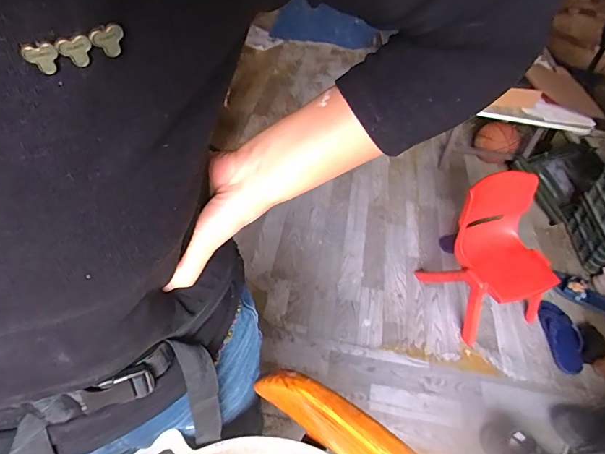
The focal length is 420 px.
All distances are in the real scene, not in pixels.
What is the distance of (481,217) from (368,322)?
0.581m

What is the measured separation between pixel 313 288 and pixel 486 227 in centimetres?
65.6

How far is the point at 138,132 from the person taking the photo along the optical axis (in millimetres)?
190

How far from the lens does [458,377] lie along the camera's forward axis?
4.628 feet

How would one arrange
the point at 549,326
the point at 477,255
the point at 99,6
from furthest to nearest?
the point at 549,326 > the point at 477,255 > the point at 99,6

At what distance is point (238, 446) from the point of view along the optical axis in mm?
535

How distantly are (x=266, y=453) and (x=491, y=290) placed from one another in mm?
1027

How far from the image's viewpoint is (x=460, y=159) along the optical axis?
2.253 meters

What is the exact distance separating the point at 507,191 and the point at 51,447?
4.936 feet

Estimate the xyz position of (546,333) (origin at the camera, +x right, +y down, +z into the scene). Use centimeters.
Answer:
(86.0, 37.6, 153.6)

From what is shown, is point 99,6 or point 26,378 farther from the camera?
point 26,378

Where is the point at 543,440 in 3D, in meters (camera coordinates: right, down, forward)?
(0.711, 0.631, 1.290)

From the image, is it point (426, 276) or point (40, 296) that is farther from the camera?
point (426, 276)

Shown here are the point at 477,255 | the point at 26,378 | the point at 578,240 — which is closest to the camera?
the point at 26,378

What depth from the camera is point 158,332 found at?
0.335 metres

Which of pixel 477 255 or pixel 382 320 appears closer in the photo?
pixel 477 255

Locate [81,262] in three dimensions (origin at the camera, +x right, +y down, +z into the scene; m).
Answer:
(-0.107, 0.017, 0.198)

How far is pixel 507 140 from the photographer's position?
2090mm

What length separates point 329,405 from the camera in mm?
490

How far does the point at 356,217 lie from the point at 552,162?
41.82 inches

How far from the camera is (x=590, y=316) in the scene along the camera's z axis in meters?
1.601

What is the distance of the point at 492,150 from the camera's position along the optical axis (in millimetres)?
2201

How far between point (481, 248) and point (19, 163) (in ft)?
4.724
